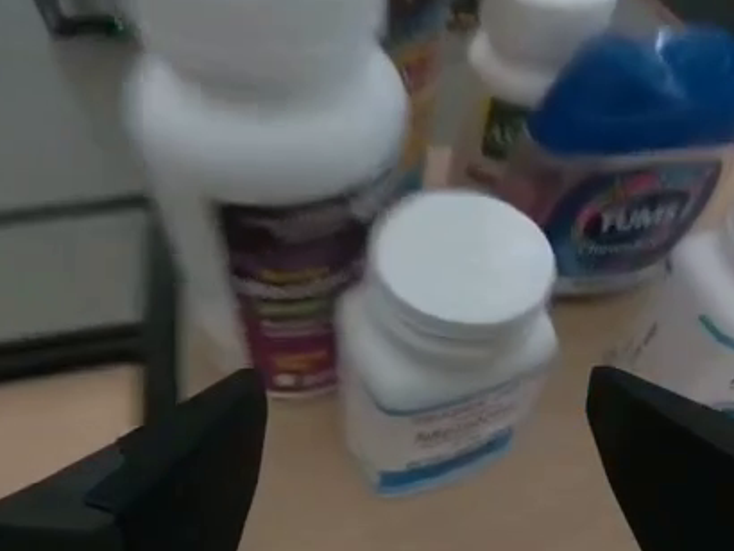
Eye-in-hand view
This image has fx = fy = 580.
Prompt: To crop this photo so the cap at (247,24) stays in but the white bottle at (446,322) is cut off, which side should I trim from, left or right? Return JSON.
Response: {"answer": "right"}

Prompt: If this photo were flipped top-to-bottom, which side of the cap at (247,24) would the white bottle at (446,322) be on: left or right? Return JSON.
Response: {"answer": "right"}

